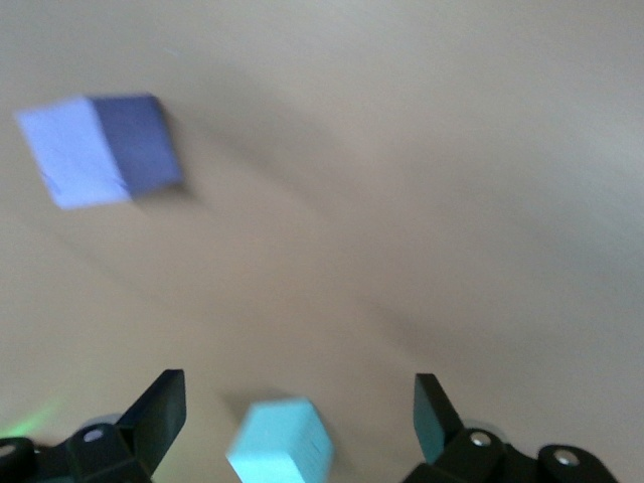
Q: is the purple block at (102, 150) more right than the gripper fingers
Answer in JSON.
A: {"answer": false}
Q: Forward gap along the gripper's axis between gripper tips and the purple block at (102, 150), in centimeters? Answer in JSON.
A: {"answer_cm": 8.3}
